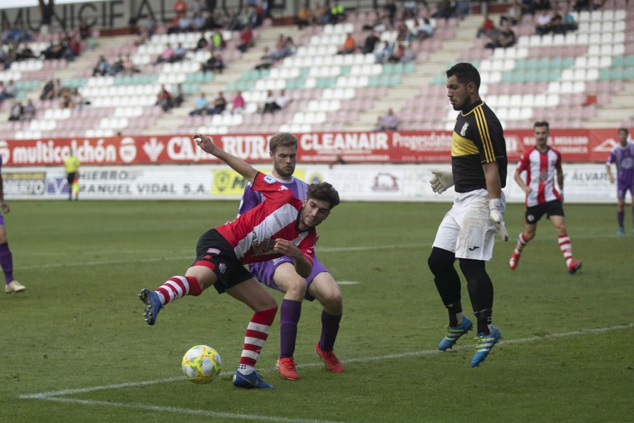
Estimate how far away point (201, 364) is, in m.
6.49
